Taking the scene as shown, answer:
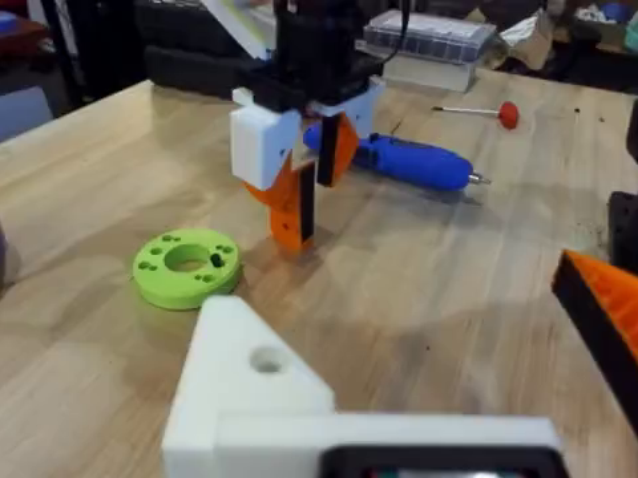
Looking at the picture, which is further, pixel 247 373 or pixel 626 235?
pixel 626 235

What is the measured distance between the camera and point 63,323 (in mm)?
376

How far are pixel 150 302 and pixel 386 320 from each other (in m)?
0.188

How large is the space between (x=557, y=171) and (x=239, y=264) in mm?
419

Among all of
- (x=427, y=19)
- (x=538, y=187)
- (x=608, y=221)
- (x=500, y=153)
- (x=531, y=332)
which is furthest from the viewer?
(x=427, y=19)

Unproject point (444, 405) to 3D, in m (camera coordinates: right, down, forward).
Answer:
(0.085, 0.113, 0.326)

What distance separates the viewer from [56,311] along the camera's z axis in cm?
38.5

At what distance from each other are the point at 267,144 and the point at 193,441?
0.253 meters

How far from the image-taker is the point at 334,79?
13.04 inches

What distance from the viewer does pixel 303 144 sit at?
1.977 ft

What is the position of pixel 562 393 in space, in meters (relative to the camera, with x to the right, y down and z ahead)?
(0.172, 0.109, 0.336)

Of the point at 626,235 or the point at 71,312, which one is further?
the point at 626,235

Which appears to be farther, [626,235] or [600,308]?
[626,235]

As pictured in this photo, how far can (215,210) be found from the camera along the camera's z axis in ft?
1.653

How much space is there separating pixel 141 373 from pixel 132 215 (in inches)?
7.99

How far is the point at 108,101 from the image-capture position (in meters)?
0.723

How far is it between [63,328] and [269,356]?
0.299m

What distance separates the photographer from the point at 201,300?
385 mm

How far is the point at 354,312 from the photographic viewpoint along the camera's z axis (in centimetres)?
39.2

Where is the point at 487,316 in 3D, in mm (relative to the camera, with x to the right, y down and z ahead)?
(138, 64, 393)

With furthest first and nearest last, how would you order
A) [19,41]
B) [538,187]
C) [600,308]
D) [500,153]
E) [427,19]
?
[19,41]
[427,19]
[500,153]
[538,187]
[600,308]

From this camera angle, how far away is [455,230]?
489 millimetres

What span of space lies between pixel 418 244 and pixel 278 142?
18.9cm
